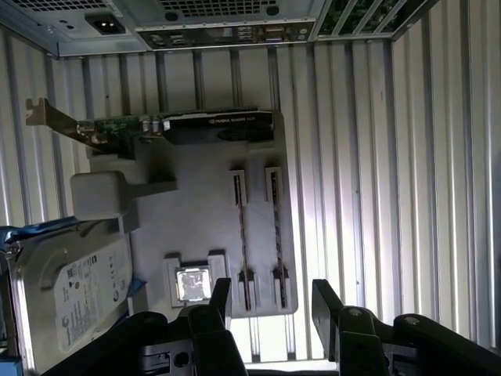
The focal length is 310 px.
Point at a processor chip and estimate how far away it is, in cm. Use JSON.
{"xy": [193, 280], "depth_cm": 31.4}
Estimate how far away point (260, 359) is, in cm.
33.9
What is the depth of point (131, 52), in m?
0.315
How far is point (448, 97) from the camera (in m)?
0.317
